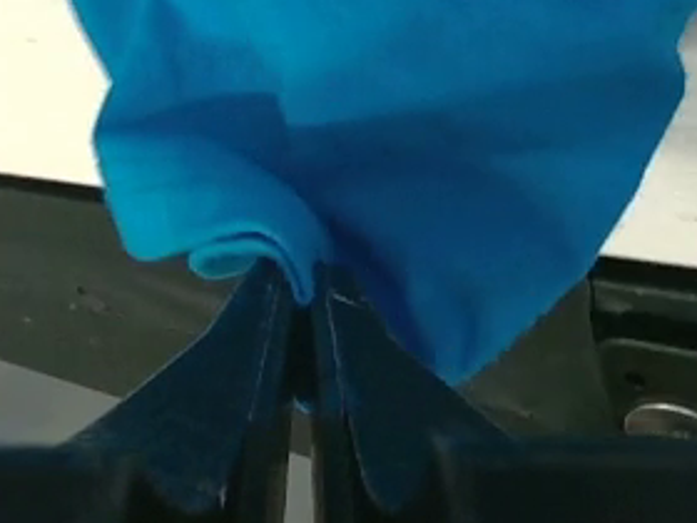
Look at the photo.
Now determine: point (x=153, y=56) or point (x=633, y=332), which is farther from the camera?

point (x=633, y=332)

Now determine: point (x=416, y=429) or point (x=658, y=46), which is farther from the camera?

point (x=658, y=46)

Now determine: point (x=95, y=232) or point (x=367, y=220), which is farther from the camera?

point (x=95, y=232)

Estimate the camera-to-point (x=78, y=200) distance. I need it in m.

0.346

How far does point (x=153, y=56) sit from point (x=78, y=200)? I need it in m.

0.155

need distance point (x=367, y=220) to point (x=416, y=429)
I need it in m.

0.087

